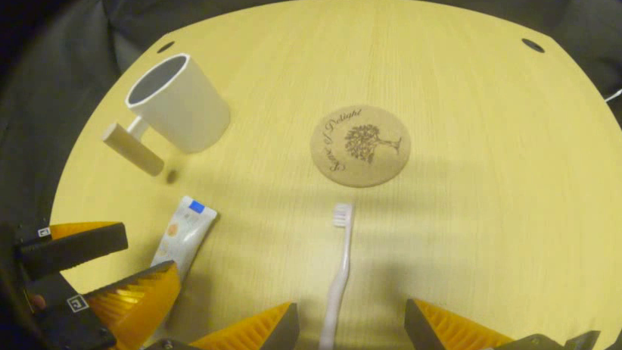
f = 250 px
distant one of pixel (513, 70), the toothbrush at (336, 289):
pixel (513, 70)
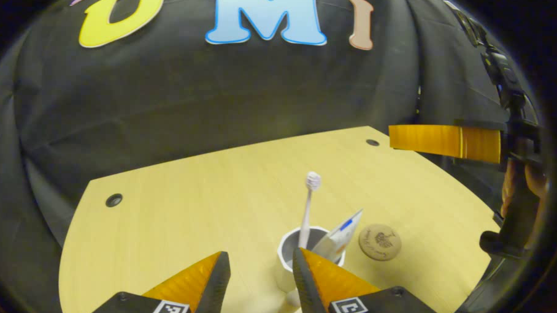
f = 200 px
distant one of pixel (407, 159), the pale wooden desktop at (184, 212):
pixel (407, 159)
